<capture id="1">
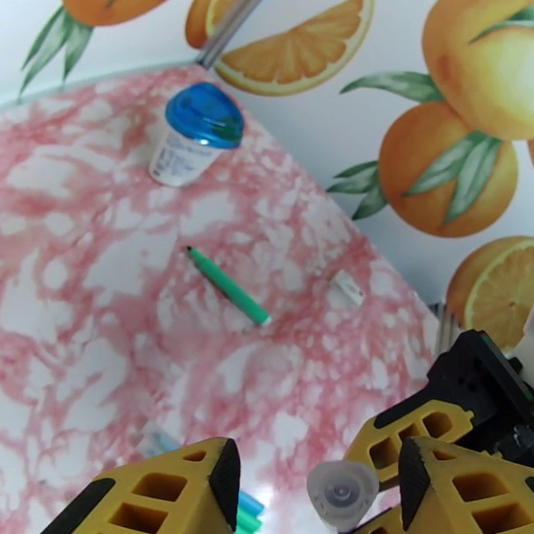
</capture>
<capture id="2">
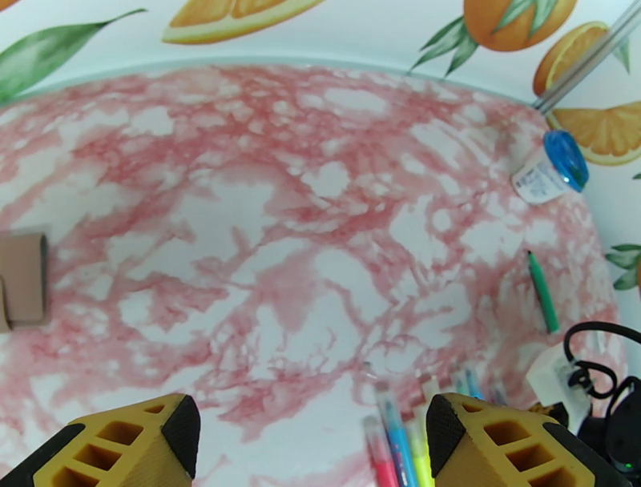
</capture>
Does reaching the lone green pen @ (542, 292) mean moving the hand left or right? right
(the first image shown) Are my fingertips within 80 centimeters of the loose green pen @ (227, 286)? yes
